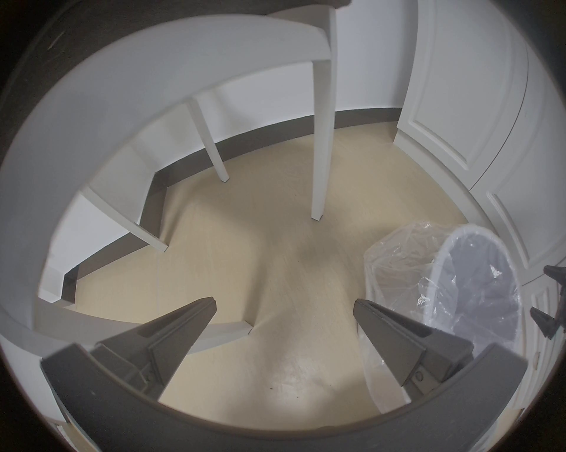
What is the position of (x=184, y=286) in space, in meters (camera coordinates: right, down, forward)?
(-0.272, 0.165, 0.359)

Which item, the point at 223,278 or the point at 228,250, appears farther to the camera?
the point at 228,250

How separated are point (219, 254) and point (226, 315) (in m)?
0.161

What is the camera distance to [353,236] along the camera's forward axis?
14.86 inches

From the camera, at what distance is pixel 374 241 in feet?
1.191

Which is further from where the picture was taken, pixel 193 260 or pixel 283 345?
pixel 193 260

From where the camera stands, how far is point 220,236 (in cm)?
42.4

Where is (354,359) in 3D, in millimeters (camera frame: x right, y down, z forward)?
(150, 279, 236)

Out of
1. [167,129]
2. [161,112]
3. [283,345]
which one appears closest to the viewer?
[283,345]

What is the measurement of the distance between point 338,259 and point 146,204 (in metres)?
0.637

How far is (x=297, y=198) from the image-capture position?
18.11 inches

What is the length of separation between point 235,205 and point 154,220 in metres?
0.314

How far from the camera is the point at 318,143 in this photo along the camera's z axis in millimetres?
223

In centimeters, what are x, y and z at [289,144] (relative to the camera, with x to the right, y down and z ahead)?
(2.8, -35.9, 61.6)

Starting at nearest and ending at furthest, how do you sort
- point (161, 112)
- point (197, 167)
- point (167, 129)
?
point (161, 112) < point (167, 129) < point (197, 167)

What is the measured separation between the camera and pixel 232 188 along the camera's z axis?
517 millimetres

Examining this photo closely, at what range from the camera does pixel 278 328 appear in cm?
29.1

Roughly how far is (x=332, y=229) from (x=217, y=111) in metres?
0.563

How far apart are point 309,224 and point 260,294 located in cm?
22.0

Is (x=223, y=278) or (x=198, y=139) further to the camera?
(x=198, y=139)

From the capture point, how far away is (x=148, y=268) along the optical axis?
396 millimetres

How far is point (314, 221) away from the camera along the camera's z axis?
0.413 meters

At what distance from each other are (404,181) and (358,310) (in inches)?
22.93
